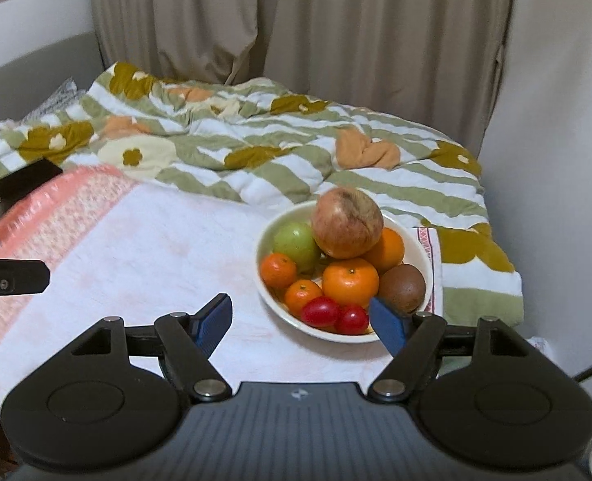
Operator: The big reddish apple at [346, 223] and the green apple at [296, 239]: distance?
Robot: 6.9cm.
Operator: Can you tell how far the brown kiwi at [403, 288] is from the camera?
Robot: 28.3cm.
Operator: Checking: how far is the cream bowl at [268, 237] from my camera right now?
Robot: 35.0cm.
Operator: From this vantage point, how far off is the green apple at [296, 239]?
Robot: 32.0cm.
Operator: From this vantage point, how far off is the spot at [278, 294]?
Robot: 30.5cm.
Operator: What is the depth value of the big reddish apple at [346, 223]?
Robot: 26.9cm.
